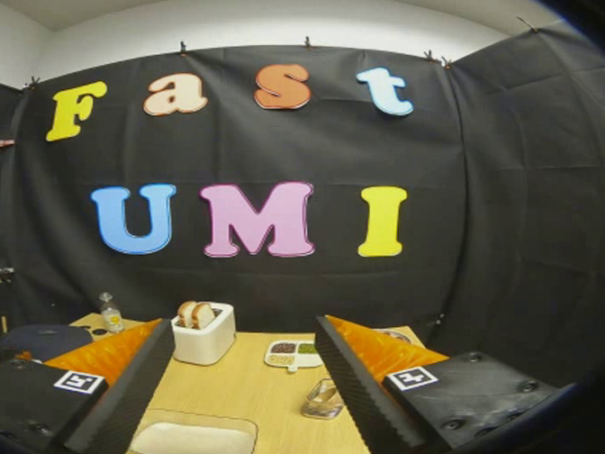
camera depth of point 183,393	0.498 m.
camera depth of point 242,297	0.871 m.
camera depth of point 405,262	0.916 m.
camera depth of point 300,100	0.815 m.
